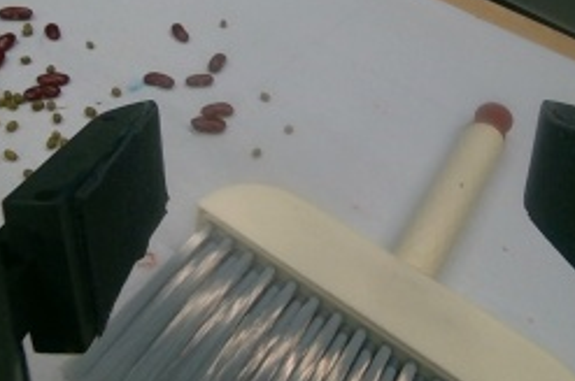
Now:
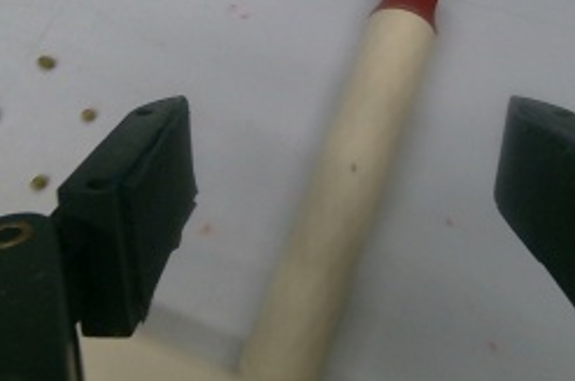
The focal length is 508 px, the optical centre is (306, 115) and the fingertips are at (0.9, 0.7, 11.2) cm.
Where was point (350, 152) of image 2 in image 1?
[459, 178]
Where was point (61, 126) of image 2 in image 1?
[271, 130]
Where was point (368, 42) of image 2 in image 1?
[467, 136]
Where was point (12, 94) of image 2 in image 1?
[243, 106]
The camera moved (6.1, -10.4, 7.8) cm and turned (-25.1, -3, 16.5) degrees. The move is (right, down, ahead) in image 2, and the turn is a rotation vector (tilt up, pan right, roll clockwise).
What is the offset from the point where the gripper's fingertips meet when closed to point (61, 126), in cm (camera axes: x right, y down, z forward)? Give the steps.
In image 1: (271, 130)
Lens distortion: small
With the camera's turn undone = (271, 130) rotated by (25.1, 3, -16.5) degrees = (268, -95)
Shift in y = -95 - 126 = -221 px
Pixels from centre = -95 - 115 = -210 px
Depth = (focal length * move down - pixels from centre * move ahead) / shift = (508 * (-10.4) - (-210) * 7.8) / (-221) = (-5283.2 - (-1638)) / (-221) = -3645.2 / (-221) = 16.5 cm
Right of the camera = (x - centre x) * depth / focal length = (61 - 306) * 16.5 / 508 = -8.0 cm
Down from the camera = (y - centre y) * depth / focal length = (126 - 115) * 16.5 / 508 = 0.4 cm
Offset = (right, down, depth) - fingertips = (-8.0, 0.4, 16.5) - (0.9, 0.7, 11.2) = (-8.9, -0.3, 5.3) cm
If I closed now, would that point be between the fingertips? no
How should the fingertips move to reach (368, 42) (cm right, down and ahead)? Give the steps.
In image 1: (467, 136)
Lens distortion: small
With the camera's turn undone = (467, 136) rotated by (25.1, 3, -16.5) degrees = (480, -156)
Shift in y = -156 - 42 = -198 px
Pixels from centre = -156 - 115 = -271 px
Depth = (focal length * move down - pixels from centre * move ahead) / shift = (508 * (-10.4) - (-271) * 7.8) / (-198) = (-5283.2 - (-2113.8)) / (-198) = -3169.4 / (-198) = 16.0 cm
Right of the camera = (x - centre x) * depth / focal length = (368 - 306) * 16.0 / 508 = 2.0 cm
Down from the camera = (y - centre y) * depth / focal length = (42 - 115) * 16.0 / 508 = -2.3 cm
Offset = (right, down, depth) - fingertips = (2.0, -2.3, 16.0) - (0.9, 0.7, 11.2) = (1.1, -3.0, 4.8) cm
If I closed now, would that point be between the fingertips? no
